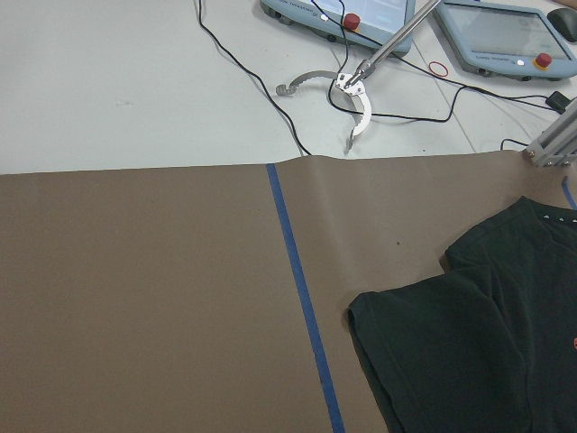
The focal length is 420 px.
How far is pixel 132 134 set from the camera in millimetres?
579

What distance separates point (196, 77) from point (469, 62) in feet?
1.740

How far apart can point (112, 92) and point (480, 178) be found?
52.5 cm

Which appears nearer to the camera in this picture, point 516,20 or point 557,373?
point 557,373

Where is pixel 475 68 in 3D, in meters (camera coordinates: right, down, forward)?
(0.369, -0.298, 0.828)

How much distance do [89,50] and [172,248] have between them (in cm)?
42.8

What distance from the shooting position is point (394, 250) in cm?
44.9

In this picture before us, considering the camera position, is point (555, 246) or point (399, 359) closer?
point (399, 359)

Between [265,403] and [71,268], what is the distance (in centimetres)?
20.1

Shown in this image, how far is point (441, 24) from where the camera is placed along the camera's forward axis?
0.895 metres

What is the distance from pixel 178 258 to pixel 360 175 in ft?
0.752

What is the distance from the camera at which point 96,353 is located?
333 mm

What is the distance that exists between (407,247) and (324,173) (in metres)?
0.123

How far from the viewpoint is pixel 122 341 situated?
34.2 centimetres

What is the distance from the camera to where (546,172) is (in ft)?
1.852

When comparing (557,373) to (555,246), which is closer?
(557,373)

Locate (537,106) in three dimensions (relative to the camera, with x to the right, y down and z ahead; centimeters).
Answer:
(49.8, -22.5, 83.8)

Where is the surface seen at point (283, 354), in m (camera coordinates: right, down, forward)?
(-0.005, 0.118, 0.365)

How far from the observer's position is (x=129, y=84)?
0.625 meters

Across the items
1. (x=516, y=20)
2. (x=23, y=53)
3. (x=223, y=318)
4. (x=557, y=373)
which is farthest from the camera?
(x=516, y=20)

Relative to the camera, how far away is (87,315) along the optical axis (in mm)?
346

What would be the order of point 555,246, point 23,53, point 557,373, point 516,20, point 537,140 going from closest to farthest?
point 557,373, point 555,246, point 537,140, point 23,53, point 516,20

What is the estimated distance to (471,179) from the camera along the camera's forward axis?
530 mm
